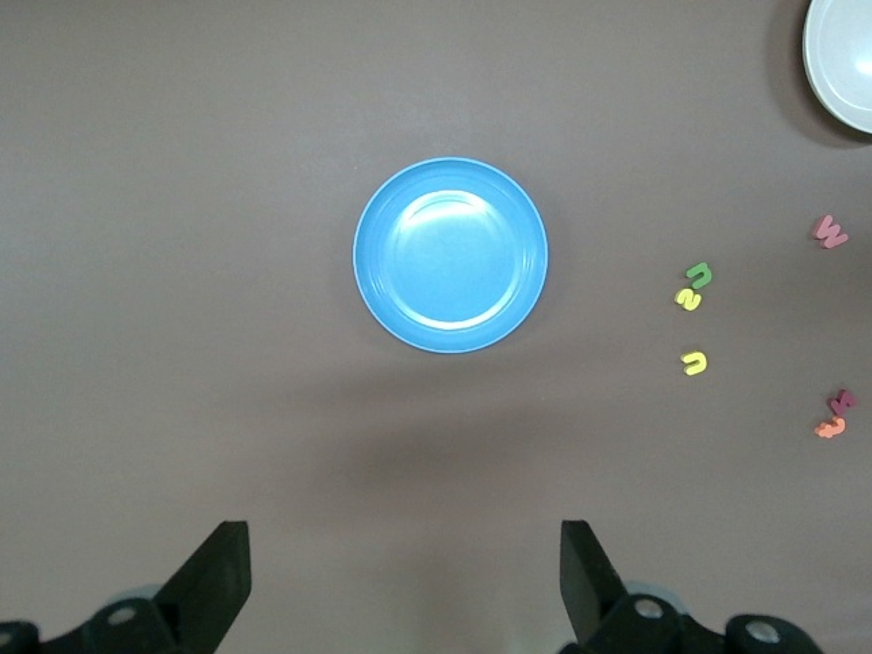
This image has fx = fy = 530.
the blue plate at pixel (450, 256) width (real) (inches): 7.8
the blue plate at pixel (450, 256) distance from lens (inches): 21.8
